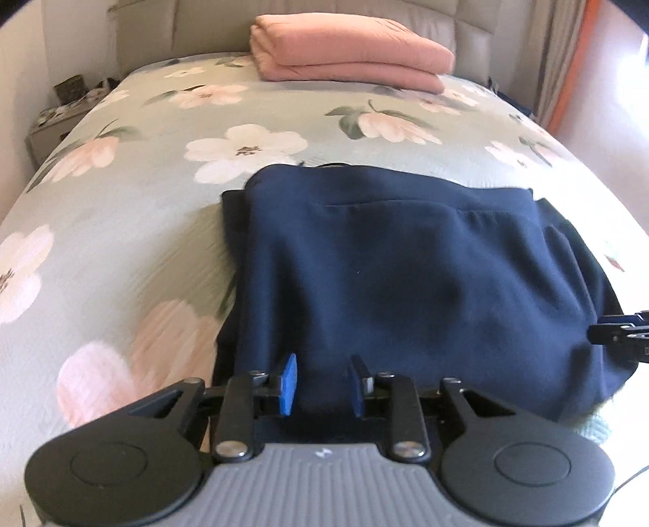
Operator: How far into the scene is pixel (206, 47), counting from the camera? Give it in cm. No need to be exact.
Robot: 88 centimeters
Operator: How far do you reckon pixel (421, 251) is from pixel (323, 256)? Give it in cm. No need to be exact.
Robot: 9 centimeters
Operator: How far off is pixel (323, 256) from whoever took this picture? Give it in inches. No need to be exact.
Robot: 10 inches
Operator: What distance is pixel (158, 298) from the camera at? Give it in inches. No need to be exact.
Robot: 10 inches
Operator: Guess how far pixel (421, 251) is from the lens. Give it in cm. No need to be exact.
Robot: 25 centimeters
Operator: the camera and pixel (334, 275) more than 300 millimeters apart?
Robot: Nope
